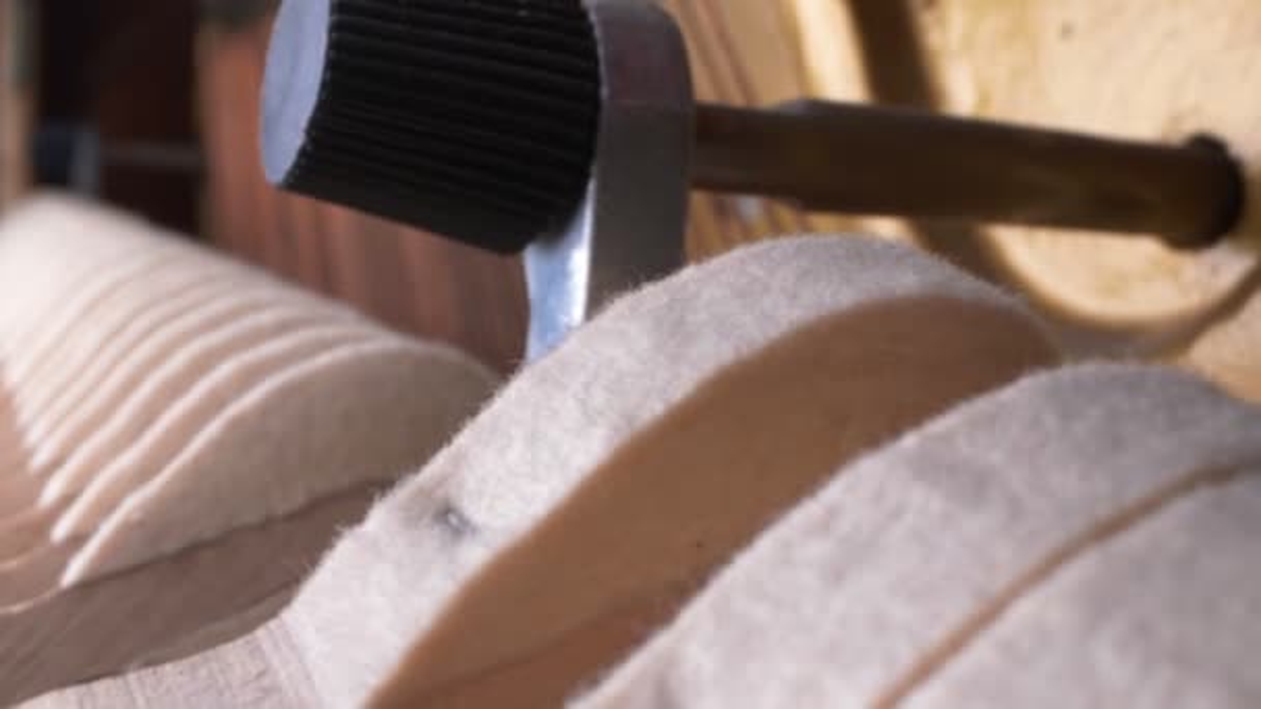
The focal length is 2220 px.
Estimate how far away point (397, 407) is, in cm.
22.6
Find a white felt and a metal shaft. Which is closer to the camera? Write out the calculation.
White felt: at (316, 455), depth ≈ 22.1 cm
Metal shaft: at (967, 168), depth ≈ 19.8 cm
Compare the depths: 19.8 < 22.1
Closer to the camera: metal shaft
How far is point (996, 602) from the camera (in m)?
0.137
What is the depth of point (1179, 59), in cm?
22.9
